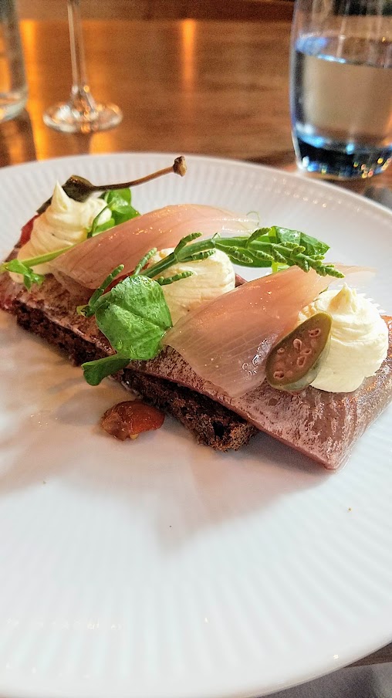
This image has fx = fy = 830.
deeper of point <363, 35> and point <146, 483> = Point <363, 35>
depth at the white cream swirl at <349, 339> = 22 cm
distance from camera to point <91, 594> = 20 cm
